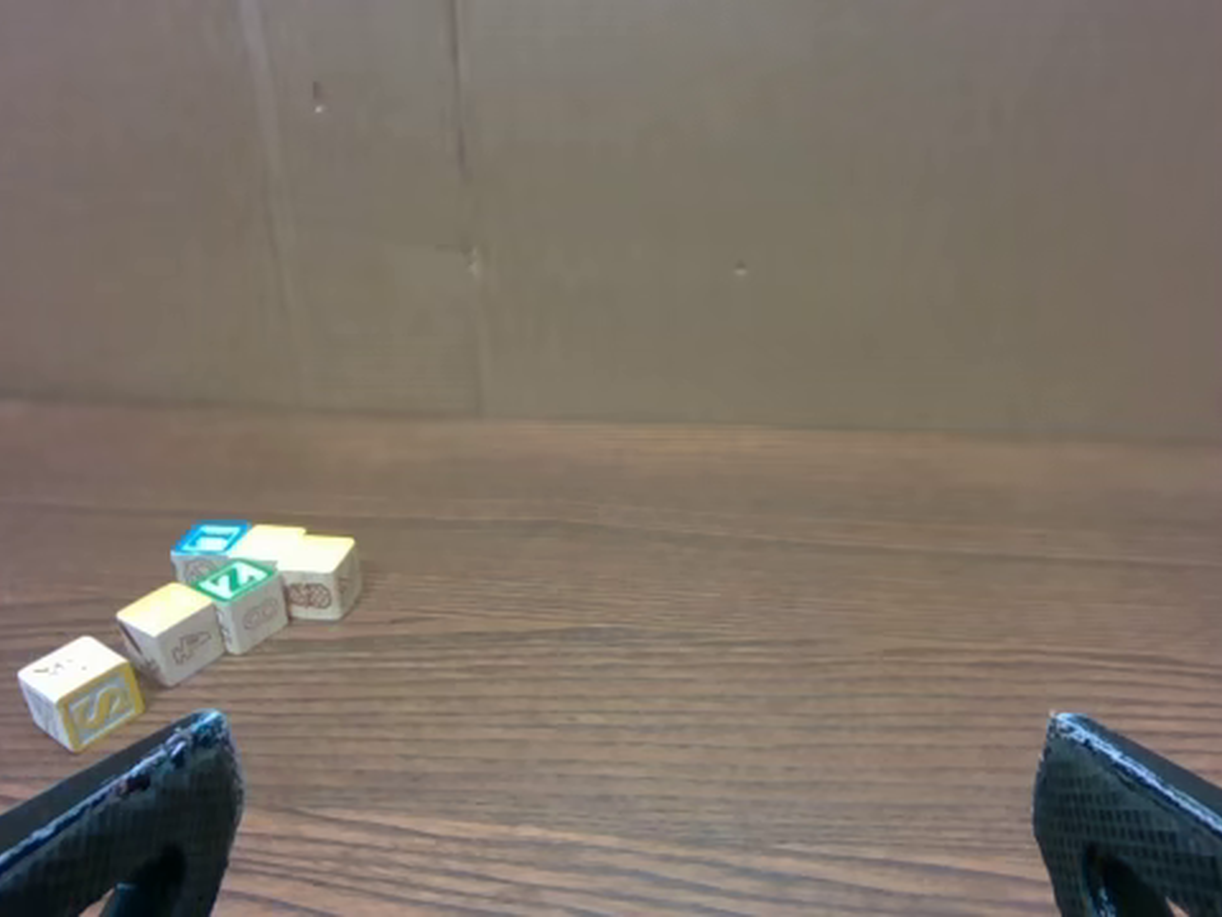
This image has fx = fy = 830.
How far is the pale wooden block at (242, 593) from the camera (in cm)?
41.0
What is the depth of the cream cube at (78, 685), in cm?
34.4
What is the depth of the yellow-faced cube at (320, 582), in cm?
42.0
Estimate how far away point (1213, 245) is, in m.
0.539
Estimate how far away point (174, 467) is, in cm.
57.0
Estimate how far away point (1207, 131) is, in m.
0.511
